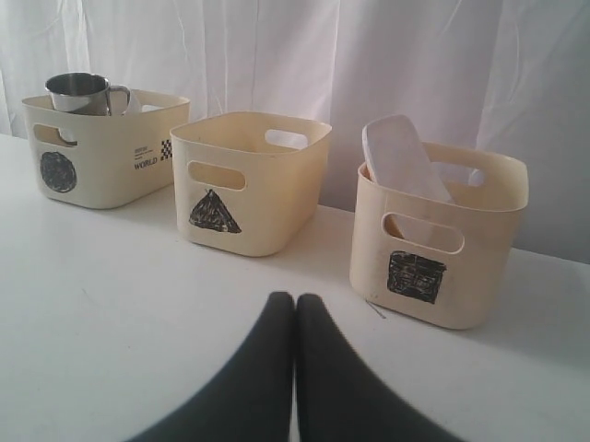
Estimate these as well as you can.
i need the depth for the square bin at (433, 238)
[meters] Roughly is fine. about 0.48 m
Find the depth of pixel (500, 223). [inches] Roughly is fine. about 17 in
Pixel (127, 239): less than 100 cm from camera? yes
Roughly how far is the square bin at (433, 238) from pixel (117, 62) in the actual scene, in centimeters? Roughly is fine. about 78 cm
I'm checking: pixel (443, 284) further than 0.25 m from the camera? yes
